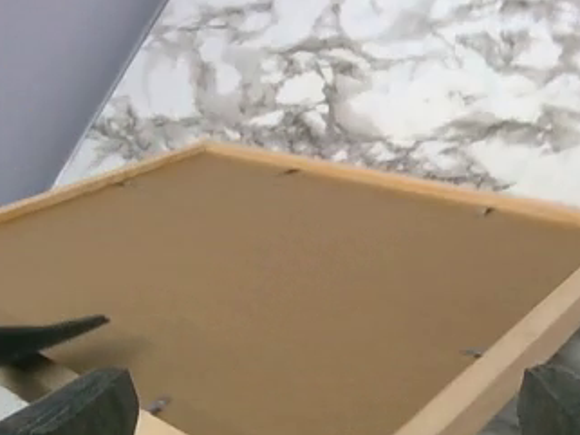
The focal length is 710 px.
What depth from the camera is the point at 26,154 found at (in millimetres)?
874

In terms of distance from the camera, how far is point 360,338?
13.68 inches

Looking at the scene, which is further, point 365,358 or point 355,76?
point 355,76

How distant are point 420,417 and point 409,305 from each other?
0.103 m

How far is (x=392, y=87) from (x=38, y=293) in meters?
0.367

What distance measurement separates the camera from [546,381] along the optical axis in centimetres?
12.8

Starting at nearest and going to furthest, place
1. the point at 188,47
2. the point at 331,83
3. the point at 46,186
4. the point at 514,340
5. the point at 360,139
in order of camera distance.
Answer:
1. the point at 514,340
2. the point at 360,139
3. the point at 331,83
4. the point at 188,47
5. the point at 46,186

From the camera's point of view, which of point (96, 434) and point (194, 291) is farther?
point (194, 291)

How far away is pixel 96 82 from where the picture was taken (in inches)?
36.12

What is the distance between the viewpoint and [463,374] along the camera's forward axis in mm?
296

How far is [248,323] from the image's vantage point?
1.223ft

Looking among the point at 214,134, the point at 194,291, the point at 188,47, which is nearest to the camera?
the point at 194,291

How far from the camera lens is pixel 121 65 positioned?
93.9cm

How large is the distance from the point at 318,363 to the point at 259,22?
532 mm

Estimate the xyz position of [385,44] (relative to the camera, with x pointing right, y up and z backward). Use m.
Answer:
(0.091, 0.161, -0.678)

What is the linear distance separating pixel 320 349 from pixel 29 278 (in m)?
0.199

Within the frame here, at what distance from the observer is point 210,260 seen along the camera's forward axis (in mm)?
447

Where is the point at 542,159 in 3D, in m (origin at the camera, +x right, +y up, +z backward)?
(0.196, 0.045, -0.540)

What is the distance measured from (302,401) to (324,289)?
3.92 inches

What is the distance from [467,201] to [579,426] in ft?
1.262

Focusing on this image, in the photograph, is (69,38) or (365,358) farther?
(69,38)

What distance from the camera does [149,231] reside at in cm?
49.7

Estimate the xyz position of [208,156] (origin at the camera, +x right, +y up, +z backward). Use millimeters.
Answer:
(-70, 53, -641)
